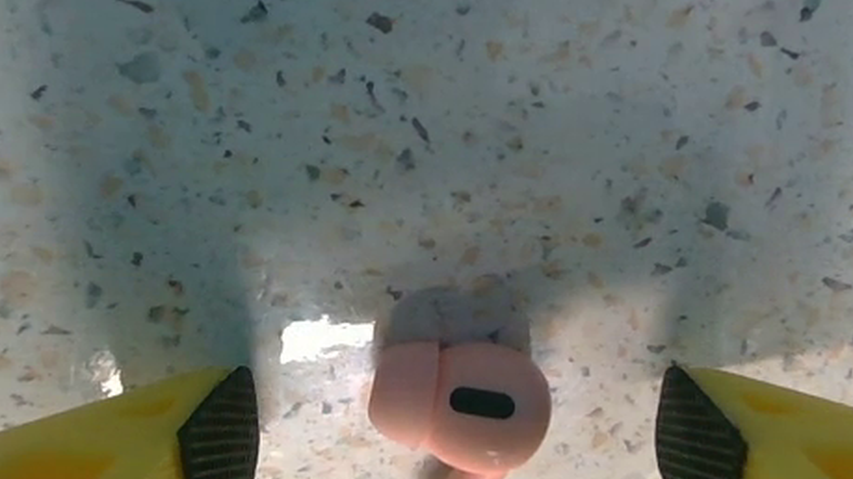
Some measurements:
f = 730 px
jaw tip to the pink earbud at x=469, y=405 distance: 0.8 cm.
